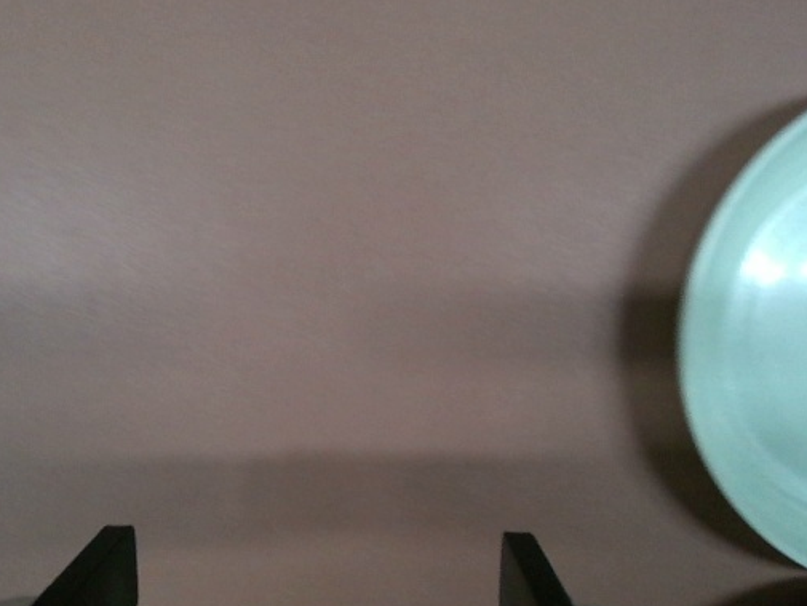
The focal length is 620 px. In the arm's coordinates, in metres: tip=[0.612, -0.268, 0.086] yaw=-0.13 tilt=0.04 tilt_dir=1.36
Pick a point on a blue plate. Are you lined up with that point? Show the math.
Blue plate: at (774, 296)
Going straight down, the gripper lands at: (332, 467)
Offset right in the picture ≈ 0.175 m
Offset up in the picture ≈ 0.067 m
Picture right, in the arm's axes = (cos(yaw), sin(yaw)) = (cos(-0.13), sin(-0.13)) = (0.992, -0.130)
Picture up, in the arm's axes = (-sin(yaw), cos(yaw)) = (0.130, 0.992)
Move = offset right * picture right + offset up * picture up = 0.175 * (0.992, -0.130) + 0.067 * (0.130, 0.992) = (0.182, 0.044) m
New position = tip + move = (0.612, -0.268) + (0.182, 0.044) = (0.794, -0.224) m
Distance to move = sqrt(0.182^2 + 0.044^2) = 0.187 m
Lined up (within 0.02 m)? 0.187 >= 0.02, so no
